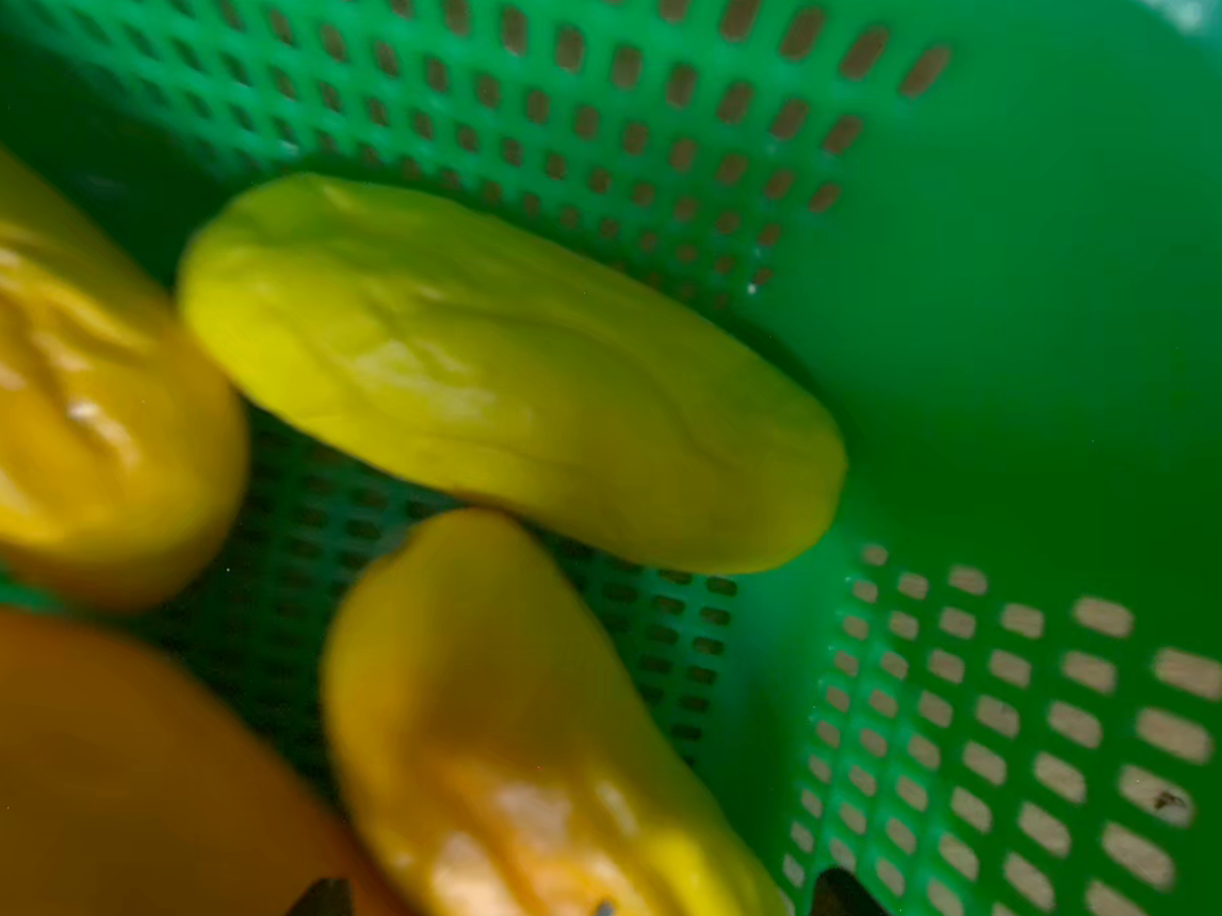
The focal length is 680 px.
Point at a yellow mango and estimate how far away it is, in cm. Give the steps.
Position in the image: (453, 348)
Edges: (193, 241), (834, 510)
Apparent size = √((834 − 193)² + (510 − 241)²) = 695 px
Actual size ≈ 13.2 cm
Distance from the camera = focal length × actual size / apparent size = 680 × 13.2 / 695 = 12.9 cm
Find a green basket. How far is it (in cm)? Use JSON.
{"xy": [1083, 184], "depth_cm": 7.8}
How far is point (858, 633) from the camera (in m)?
0.15
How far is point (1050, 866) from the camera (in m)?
0.11
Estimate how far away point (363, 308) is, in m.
0.12
